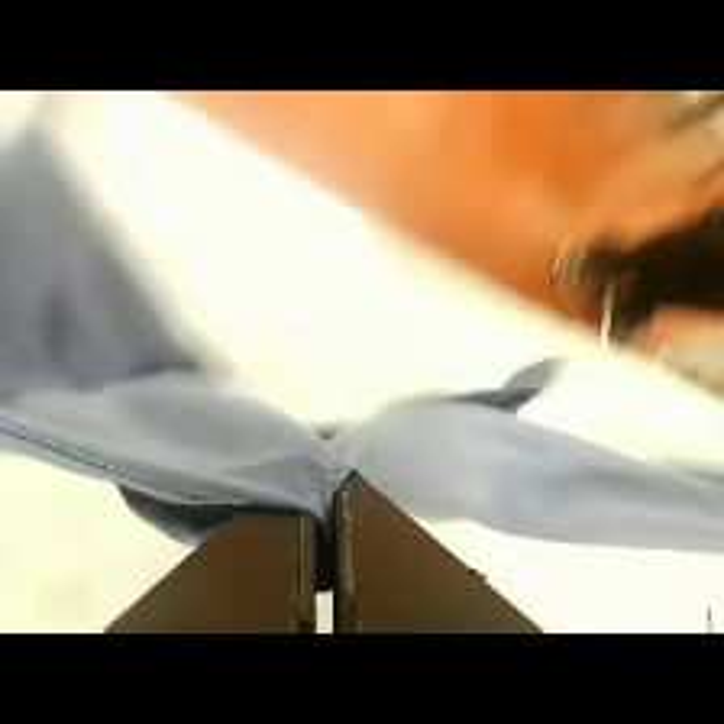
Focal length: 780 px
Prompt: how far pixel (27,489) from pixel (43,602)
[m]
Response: 0.072

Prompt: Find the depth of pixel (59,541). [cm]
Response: 50.4

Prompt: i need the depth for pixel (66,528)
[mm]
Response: 509

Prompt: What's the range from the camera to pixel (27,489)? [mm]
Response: 496

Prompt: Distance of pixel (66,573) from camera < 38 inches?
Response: Yep.

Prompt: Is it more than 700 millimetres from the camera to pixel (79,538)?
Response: Nope.

